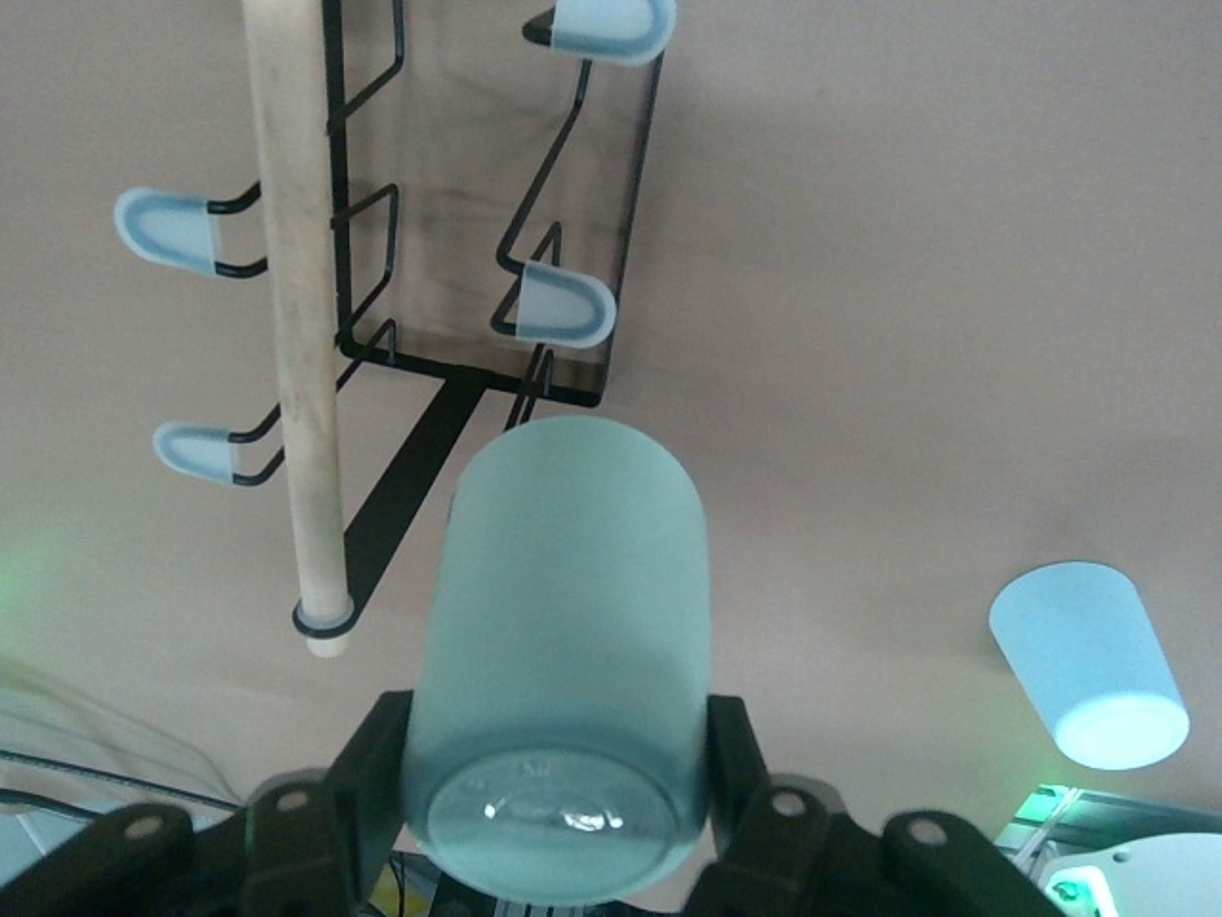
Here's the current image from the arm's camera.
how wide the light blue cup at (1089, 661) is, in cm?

6.8 centimeters.

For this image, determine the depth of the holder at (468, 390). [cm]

35.4 centimeters.

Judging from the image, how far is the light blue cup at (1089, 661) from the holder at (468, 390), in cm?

32.7 centimeters.

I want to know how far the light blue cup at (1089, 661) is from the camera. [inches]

13.9 inches.

